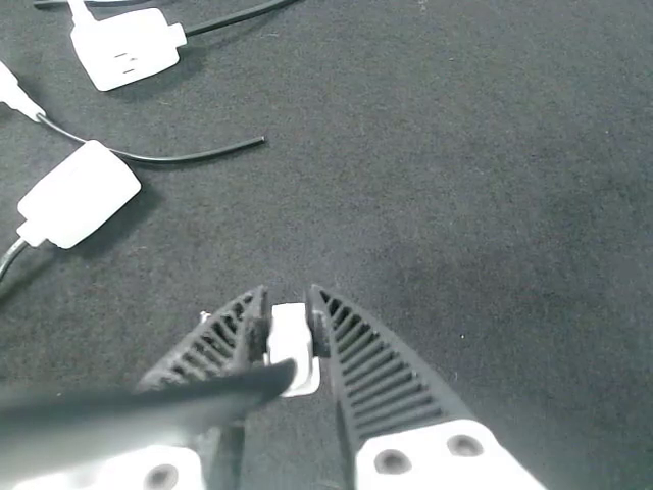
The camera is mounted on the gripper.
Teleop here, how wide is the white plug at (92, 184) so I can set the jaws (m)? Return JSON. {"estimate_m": 0.03}
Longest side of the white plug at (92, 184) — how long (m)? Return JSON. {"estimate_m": 0.06}
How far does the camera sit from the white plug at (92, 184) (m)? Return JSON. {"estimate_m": 0.22}
